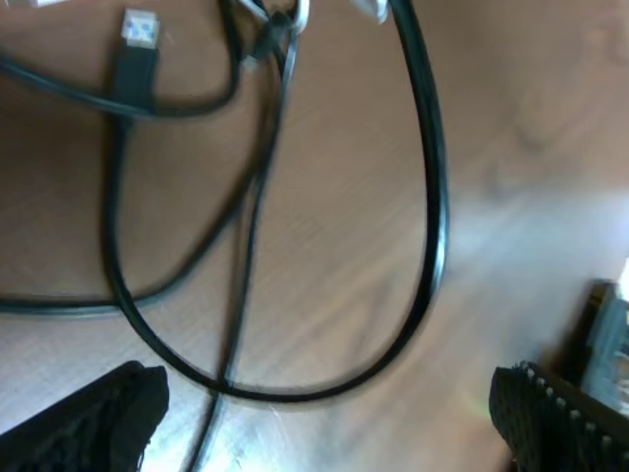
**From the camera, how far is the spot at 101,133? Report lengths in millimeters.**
167 millimeters.

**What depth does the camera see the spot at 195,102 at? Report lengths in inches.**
7.5 inches.

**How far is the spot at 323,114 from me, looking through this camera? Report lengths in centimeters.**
23.6 centimeters.

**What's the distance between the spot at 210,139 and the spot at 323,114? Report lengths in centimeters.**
7.1 centimeters.

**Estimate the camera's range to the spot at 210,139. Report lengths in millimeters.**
194 millimeters.

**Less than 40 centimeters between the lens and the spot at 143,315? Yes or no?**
Yes.

